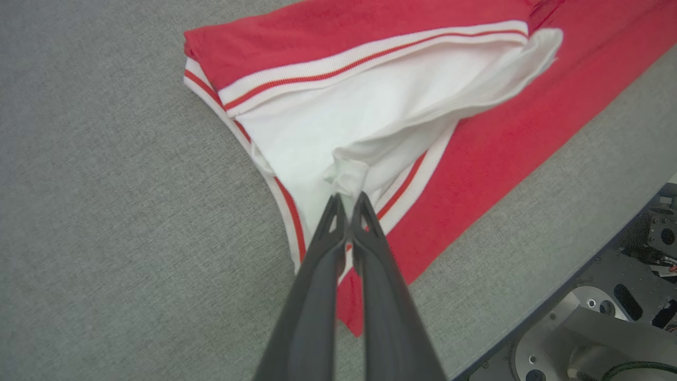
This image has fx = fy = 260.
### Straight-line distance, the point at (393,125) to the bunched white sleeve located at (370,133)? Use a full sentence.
The segment joining the point at (393,125) and the bunched white sleeve located at (370,133) has a length of 1.4 cm.

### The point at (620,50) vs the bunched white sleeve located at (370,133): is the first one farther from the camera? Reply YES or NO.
YES.

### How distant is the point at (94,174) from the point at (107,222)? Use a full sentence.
Measured point to point, the point at (107,222) and the point at (94,174) are 3.1 cm apart.

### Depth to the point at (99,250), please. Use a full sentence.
Looking through the camera, the point at (99,250) is about 14.7 cm away.

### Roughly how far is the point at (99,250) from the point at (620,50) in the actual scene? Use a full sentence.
The real-world distance between the point at (99,250) and the point at (620,50) is approximately 37.2 cm.

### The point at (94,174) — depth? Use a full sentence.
The estimated depth of the point at (94,174) from the camera is 15.2 cm.

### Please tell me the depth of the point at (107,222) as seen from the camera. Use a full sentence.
The distance from the camera to the point at (107,222) comes out to 14.9 cm.

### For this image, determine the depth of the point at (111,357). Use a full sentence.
The range from the camera to the point at (111,357) is 14.2 cm.

